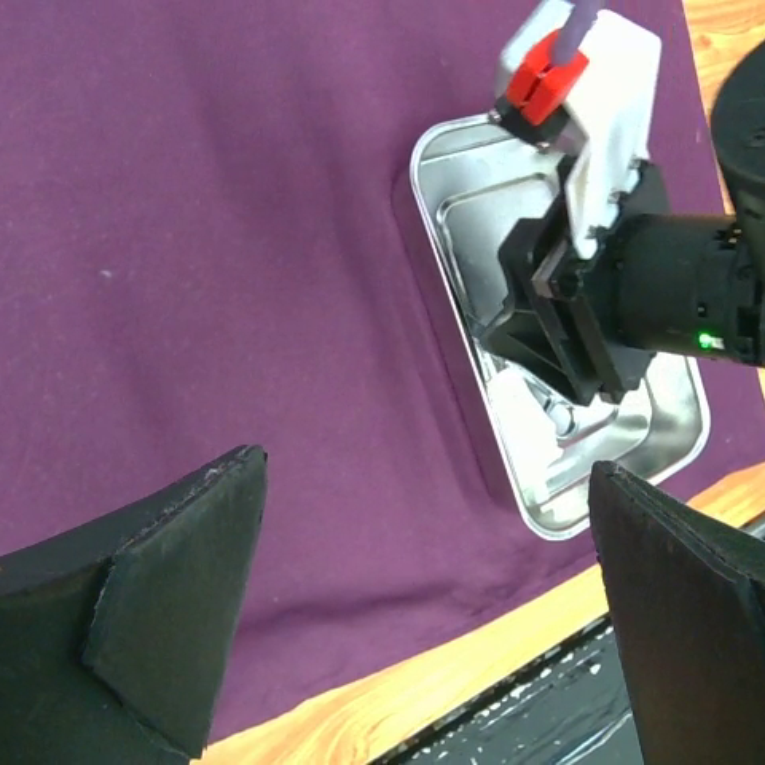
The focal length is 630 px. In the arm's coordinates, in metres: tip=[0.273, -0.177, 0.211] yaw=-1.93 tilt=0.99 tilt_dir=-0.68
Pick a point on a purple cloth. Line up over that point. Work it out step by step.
Purple cloth: at (160, 278)
Going straight down, the gripper lands at: (268, 435)
Error right in the image ≈ -0.055 m
Error up in the image ≈ 0.076 m
Image right, in the arm's axes = (cos(yaw), sin(yaw)) = (cos(-1.93), sin(-1.93)) = (-0.352, -0.936)
Image up, in the arm's axes = (-sin(yaw), cos(yaw)) = (0.936, -0.352)
Move = error right × image right + error up × image up = -0.055 × (-0.352, -0.936) + 0.076 × (0.936, -0.352) = (0.090, 0.025) m
Goal = tip + move = (0.273, -0.177) + (0.090, 0.025) = (0.363, -0.152) m
Length of the move = √(0.090² + 0.025²) = 0.093 m
Already lined up (within 0.02 m)? 0.093 ≥ 0.02, so no
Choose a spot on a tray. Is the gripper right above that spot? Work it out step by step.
Tray: at (475, 179)
Going straight down, the gripper lands at: (268, 435)
Error right in the image ≈ 0.118 m
Error up in the image ≈ 0.157 m
Image right, in the arm's axes = (cos(yaw), sin(yaw)) = (cos(-1.93), sin(-1.93)) = (-0.352, -0.936)
Image up, in the arm's axes = (-sin(yaw), cos(yaw)) = (0.936, -0.352)
Move = error right × image right + error up × image up = 0.118 × (-0.352, -0.936) + 0.157 × (0.936, -0.352) = (0.105, -0.166) m
Goal = tip + move = (0.273, -0.177) + (0.105, -0.166) = (0.378, -0.343) m
Length of the move = √(0.105² + (-0.166)²) = 0.196 m
Lined up (within 0.02 m)? 0.196 ≥ 0.02, so no
